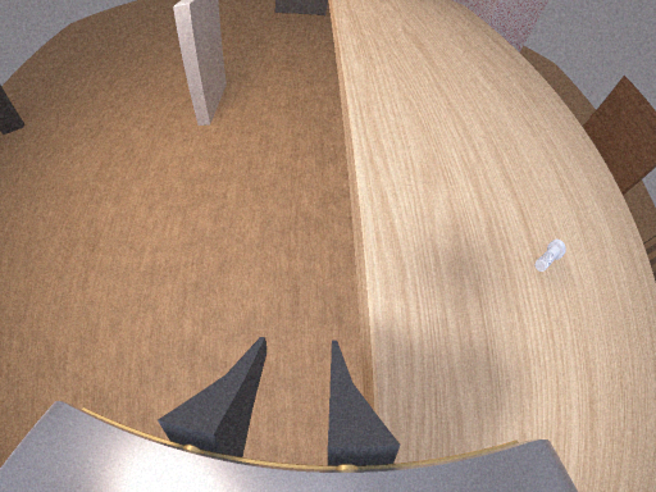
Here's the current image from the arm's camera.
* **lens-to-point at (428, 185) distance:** 22.6 cm
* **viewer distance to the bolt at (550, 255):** 19.6 cm
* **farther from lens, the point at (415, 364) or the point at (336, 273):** the point at (336, 273)
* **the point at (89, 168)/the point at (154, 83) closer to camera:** the point at (89, 168)
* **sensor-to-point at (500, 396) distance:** 15.4 cm
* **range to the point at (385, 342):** 16.4 cm
